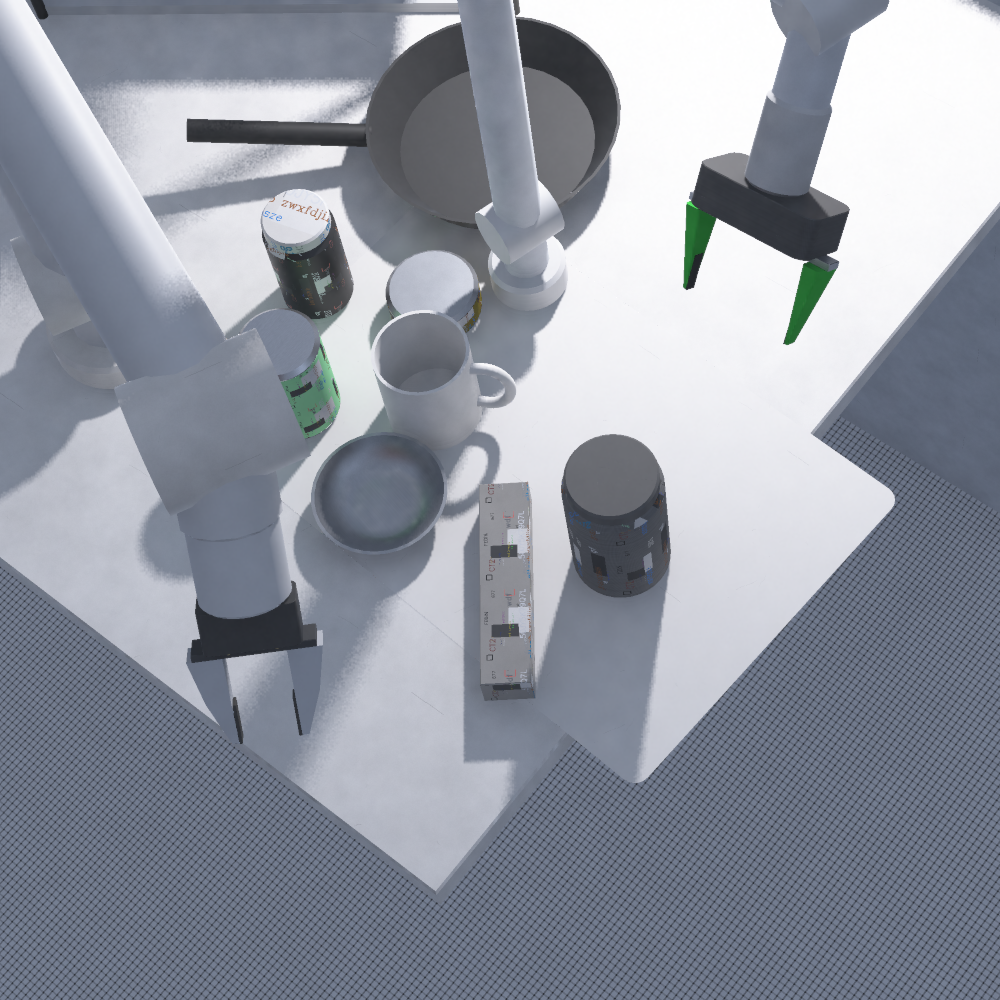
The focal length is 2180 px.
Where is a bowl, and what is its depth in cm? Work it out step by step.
Location: (379, 493)
Edge pixels: (312, 510), (445, 476)
Size in the image = √((445 − 312)² + (510 − 476)²) = 137 px
Actual size ≈ 11.9 cm
Depth = focal length × actual size ÷ size in the image = 2180 × 11.9 ÷ 137 = 189.4 cm
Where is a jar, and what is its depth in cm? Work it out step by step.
Location: (616, 515)
Edge pixels: (566, 522), (666, 509)
Size in the image = √((666 − 566)² + (522 − 509)²) = 101 px
Actual size ≈ 8.0 cm
Depth = focal length × actual size ÷ size in the image = 2180 × 8.0 ÷ 101 = 172.7 cm
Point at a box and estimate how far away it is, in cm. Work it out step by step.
Location: (506, 592)
Edge pixels: (504, 483), (508, 699)
Size in the image = √((508 − 504)² + (699 − 483)²) = 216 px
Actual size ≈ 19.0 cm
Depth = focal length × actual size ÷ size in the image = 2180 × 19.0 ÷ 216 = 191.8 cm
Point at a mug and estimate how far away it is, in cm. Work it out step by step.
Location: (427, 365)
Edge pixels: (380, 330), (475, 427)
Size in the image = √((475 − 380)² + (427 − 330)²) = 136 px
Actual size ≈ 12.2 cm
Depth = focal length × actual size ÷ size in the image = 2180 × 12.2 ÷ 136 = 195.6 cm
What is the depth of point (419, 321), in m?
1.888
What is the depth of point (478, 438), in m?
1.926
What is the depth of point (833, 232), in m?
1.508
